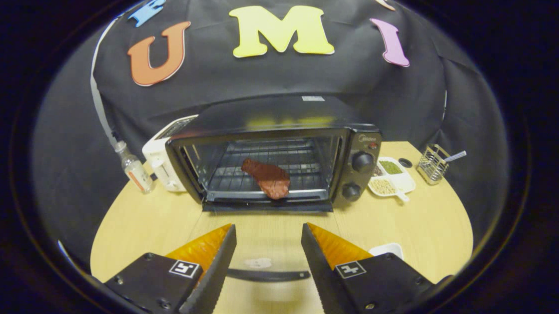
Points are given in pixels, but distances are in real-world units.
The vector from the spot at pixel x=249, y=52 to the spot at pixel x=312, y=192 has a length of 21.1 in.
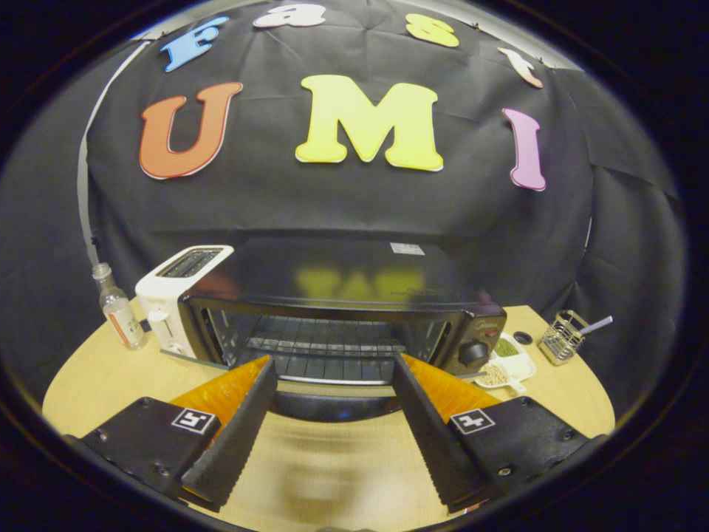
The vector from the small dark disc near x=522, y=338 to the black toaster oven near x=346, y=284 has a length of 17.7 in.
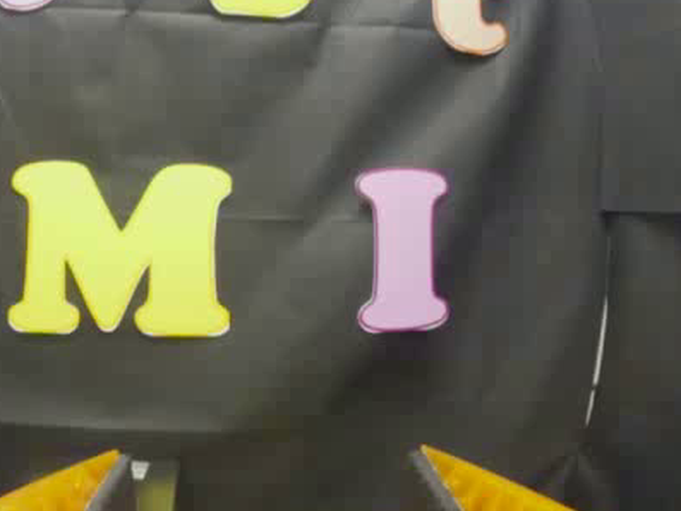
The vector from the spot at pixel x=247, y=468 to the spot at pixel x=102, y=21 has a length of 35.1 in.
